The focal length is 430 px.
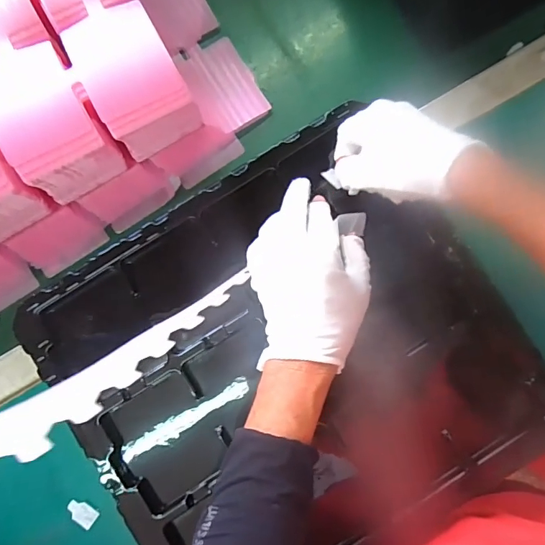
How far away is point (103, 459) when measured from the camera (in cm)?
36.8

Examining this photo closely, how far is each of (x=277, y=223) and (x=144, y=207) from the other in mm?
163

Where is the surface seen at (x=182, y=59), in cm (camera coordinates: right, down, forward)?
(-9.1, -21.7, 43.2)

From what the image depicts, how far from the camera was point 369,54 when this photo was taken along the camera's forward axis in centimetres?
43.4

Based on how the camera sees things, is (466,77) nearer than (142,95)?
No

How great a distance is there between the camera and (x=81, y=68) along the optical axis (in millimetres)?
352

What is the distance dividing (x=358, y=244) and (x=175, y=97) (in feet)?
0.65

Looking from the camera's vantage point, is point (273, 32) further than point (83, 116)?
Yes

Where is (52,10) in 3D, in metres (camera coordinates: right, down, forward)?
(-0.183, -0.219, 0.355)

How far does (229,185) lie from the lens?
1.237ft

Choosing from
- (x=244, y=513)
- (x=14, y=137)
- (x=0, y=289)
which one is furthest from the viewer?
(x=0, y=289)

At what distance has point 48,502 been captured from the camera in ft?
1.29

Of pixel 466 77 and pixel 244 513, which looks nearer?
pixel 244 513

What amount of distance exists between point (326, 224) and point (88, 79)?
230 mm

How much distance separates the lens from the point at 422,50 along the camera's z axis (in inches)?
16.75

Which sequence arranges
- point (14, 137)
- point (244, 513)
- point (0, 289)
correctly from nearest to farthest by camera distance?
point (244, 513), point (14, 137), point (0, 289)

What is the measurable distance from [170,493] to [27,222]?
0.922 ft

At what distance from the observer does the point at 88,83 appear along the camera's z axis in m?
0.35

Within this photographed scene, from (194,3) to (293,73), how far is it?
0.409ft

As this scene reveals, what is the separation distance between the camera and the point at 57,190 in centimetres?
38.2

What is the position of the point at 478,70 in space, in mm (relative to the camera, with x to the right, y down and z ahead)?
(208, -204, 423)

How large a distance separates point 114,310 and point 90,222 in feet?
0.35

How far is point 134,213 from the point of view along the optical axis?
1.415 feet
